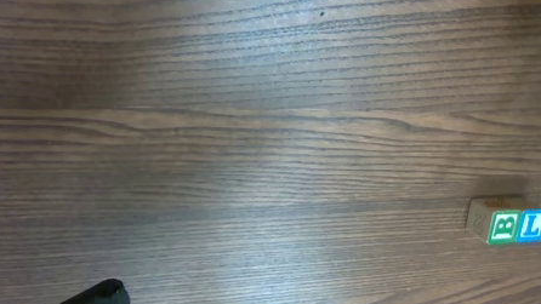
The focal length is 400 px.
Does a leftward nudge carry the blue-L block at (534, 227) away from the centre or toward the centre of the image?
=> toward the centre
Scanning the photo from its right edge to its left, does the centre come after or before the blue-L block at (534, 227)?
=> after
